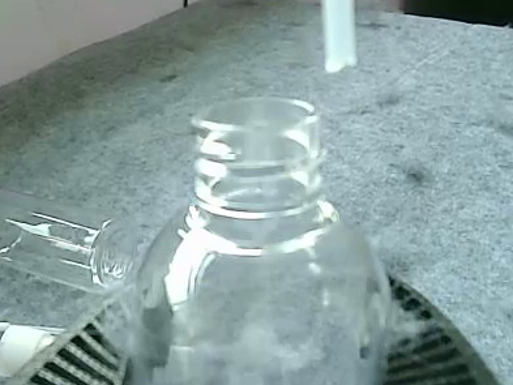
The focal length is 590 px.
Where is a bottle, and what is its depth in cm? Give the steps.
Location: (308, 338)
Edges: (137, 306), (390, 306)
Span in pixels = 390 − 137 = 253 px
Real span ≈ 4.8 cm
Depth = focal length × real span ÷ span in pixels = 590 × 4.8 ÷ 253 = 11.2 cm
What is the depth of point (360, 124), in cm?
45.4
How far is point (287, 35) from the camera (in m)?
0.629
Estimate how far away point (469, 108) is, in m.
0.460
